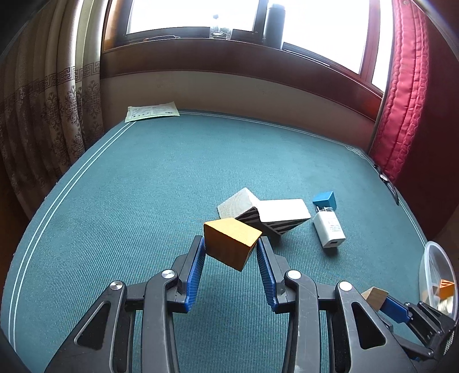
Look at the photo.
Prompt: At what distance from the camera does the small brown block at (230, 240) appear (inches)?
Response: 3.9 in

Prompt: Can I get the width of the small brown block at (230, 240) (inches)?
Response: 1.2 in

